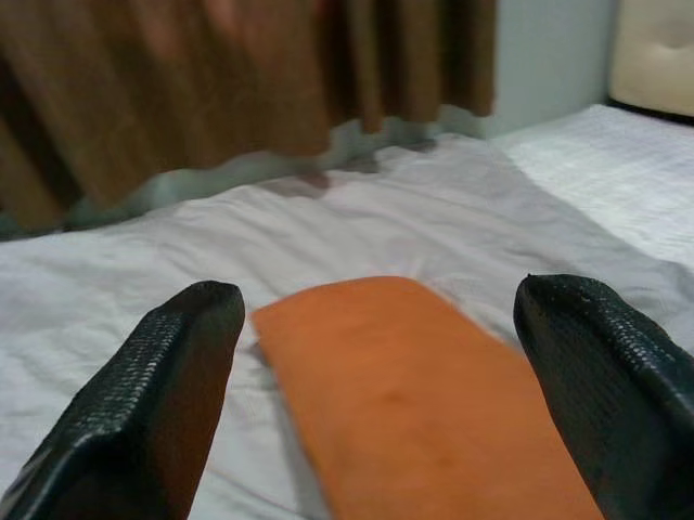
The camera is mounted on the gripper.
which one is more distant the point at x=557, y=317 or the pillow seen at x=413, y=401 pillow seen at x=413, y=401
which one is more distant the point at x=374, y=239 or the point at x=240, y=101 point at x=240, y=101
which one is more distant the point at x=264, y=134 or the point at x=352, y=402 point at x=264, y=134
